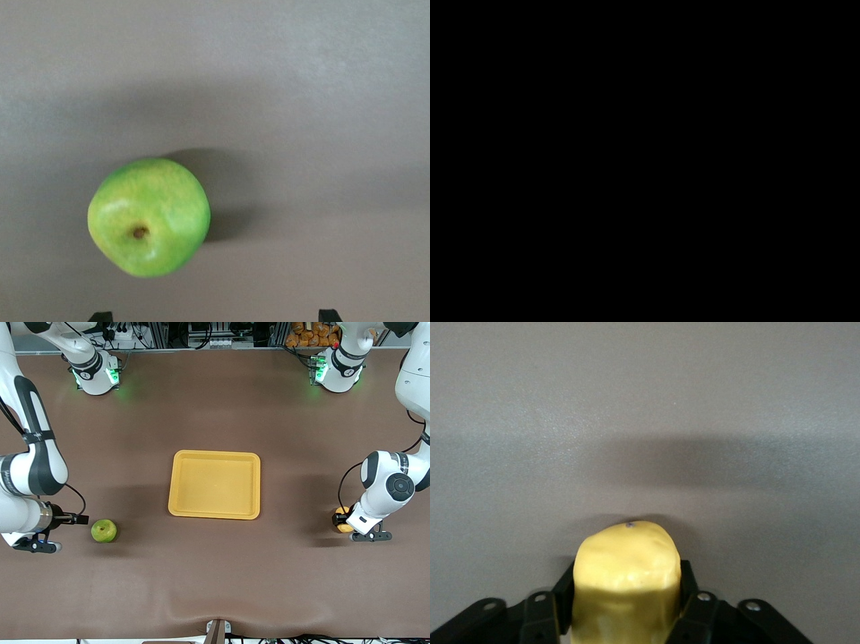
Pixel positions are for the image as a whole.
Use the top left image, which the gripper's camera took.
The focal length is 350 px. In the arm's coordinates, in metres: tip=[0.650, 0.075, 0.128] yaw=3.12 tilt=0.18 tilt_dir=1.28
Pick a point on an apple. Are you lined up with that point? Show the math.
Apple: at (149, 216)
Spot straight below the gripper: (232, 217)
Error right in the picture ≈ -0.050 m
Error up in the picture ≈ 0.026 m
Picture right, in the arm's axes = (cos(yaw), sin(yaw)) = (cos(3.12), sin(3.12)) = (-1.000, 0.022)
Picture up, in the arm's axes = (-sin(yaw), cos(yaw)) = (-0.022, -1.000)
Move = error right × picture right + error up × picture up = -0.050 × (-1.000, 0.022) + 0.026 × (-0.022, -1.000) = (0.049, -0.027) m
New position = tip + move = (0.650, 0.075) + (0.049, -0.027) = (0.699, 0.048) m
Length of the move = √(0.049² + (-0.027)²) = 0.056 m
Lined up (within 0.02 m)? 0.056 ≥ 0.02, so no
